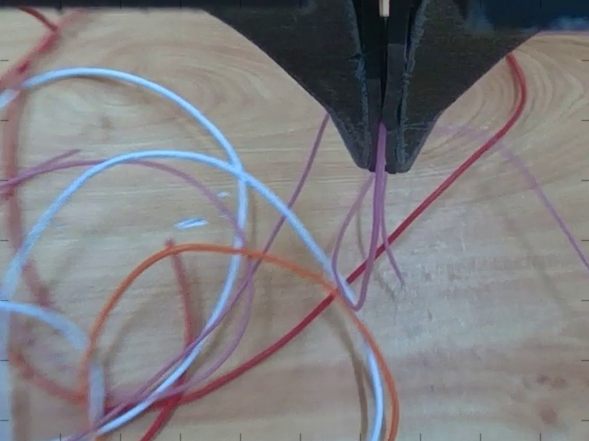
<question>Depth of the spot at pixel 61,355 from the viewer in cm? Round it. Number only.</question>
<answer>20</answer>
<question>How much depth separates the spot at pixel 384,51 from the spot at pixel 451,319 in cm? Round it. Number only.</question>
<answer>12</answer>
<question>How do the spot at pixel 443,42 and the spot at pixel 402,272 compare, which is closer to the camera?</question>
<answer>spot at pixel 443,42</answer>
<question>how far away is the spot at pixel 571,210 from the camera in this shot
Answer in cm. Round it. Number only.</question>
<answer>22</answer>
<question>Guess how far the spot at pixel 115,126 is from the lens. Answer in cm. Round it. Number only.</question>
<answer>22</answer>
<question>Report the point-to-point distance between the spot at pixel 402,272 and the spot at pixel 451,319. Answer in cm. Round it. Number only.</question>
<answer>2</answer>
